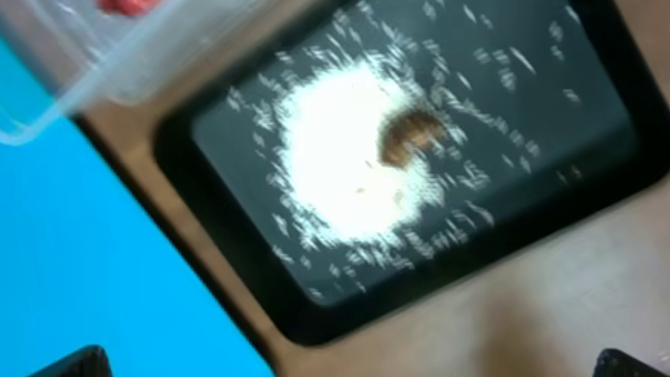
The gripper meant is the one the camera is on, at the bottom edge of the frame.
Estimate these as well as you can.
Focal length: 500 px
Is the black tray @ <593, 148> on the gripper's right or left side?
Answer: Right, as far as I can tell.
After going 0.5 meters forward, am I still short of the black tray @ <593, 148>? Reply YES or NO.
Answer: NO
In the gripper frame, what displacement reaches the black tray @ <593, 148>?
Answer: Shift 0.149 meters to the right, 0.031 meters down and 0.218 meters forward.
